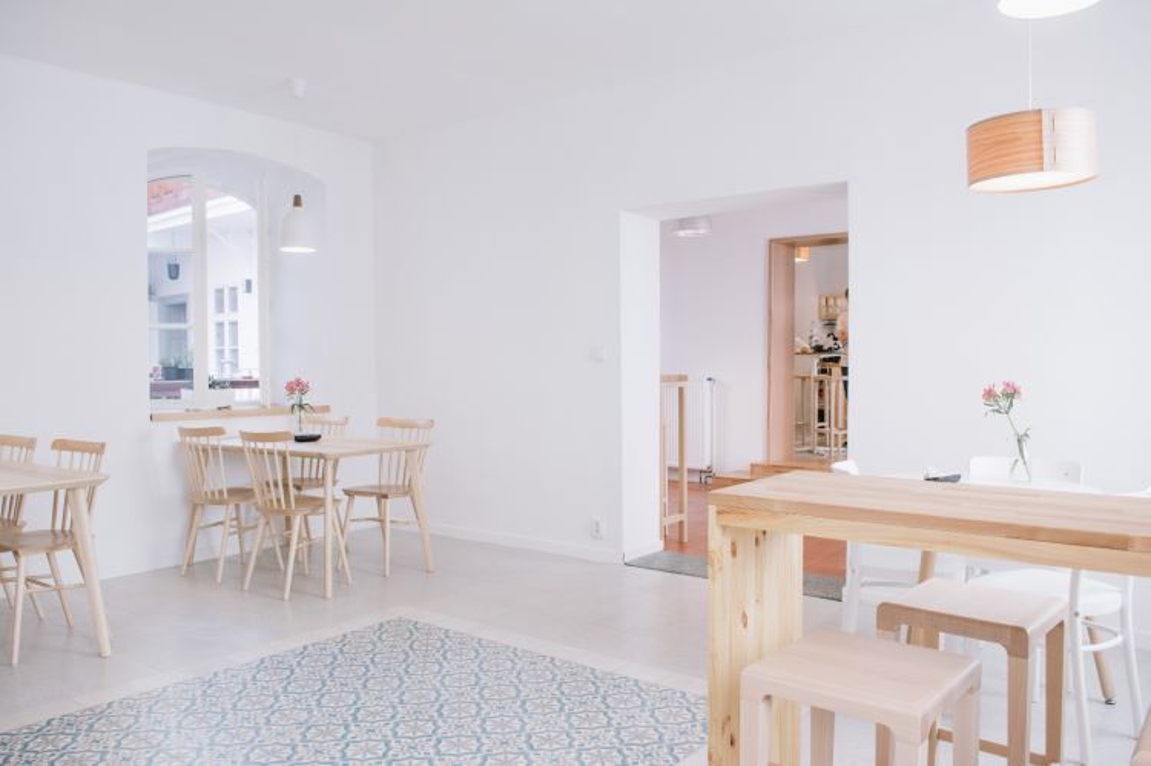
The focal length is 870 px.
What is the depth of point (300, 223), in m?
5.359
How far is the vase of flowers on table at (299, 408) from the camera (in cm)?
514.5
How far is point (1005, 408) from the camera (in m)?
3.244
